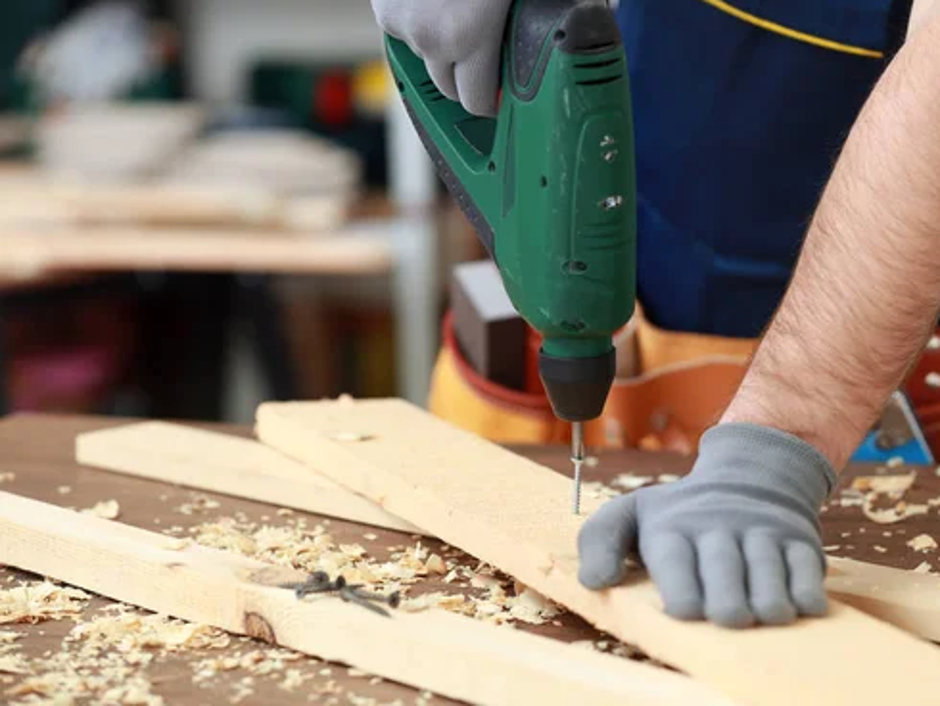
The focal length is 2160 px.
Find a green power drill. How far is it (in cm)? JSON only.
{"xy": [547, 187], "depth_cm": 114.6}
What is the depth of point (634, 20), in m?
1.546
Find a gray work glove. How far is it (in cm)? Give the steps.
Location: (724, 532)
Endpoints: (580, 564), (829, 492)
Size in pixels = √((829 − 580)² + (564 − 492)²) = 259 px
Actual size ≈ 13.6 cm
Distance from the camera = focal length × actual size / size in pixels = 2160 × 13.6 / 259 = 113.4 cm
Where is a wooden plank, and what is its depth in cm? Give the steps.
Location: (227, 469)
Endpoints: (81, 434), (419, 530)
Size in pixels = √((419 − 81)² + (530 − 434)²) = 351 px
Actual size ≈ 23.8 cm
Distance from the camera = focal length × actual size / size in pixels = 2160 × 23.8 / 351 = 146.5 cm
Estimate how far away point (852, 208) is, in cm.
120.2
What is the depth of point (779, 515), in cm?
113.2
